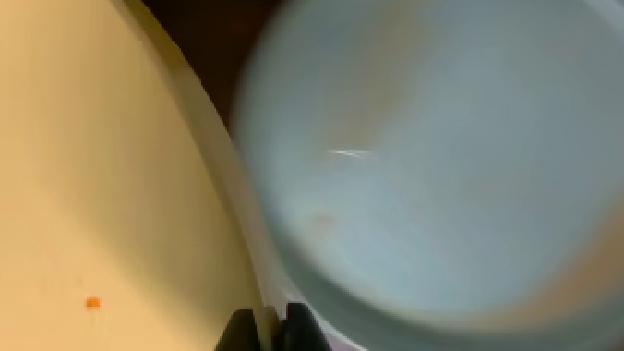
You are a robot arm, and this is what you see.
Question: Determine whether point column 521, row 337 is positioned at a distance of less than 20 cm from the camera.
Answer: Nope.

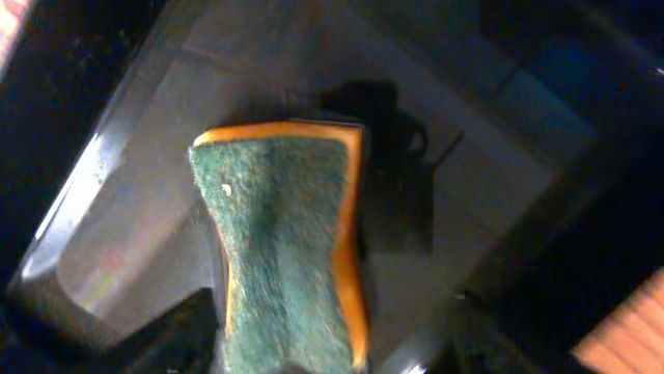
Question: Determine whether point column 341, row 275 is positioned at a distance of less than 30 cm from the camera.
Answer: Yep.

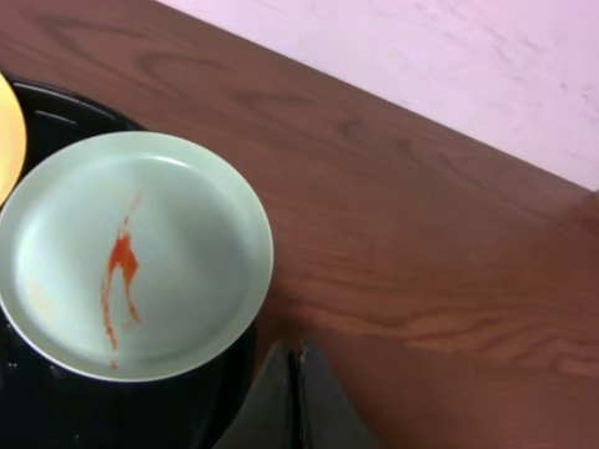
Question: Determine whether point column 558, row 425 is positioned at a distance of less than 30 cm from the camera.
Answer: Nope.

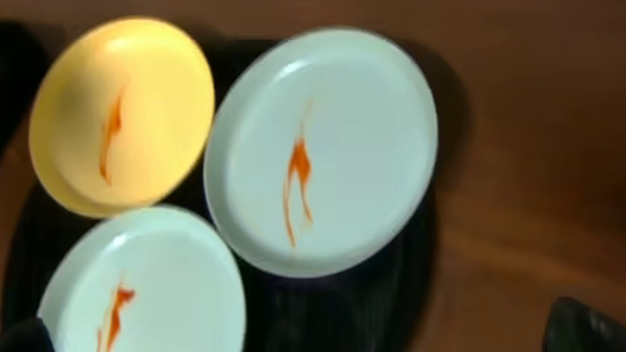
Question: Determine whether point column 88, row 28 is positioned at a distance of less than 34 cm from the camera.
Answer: Nope.

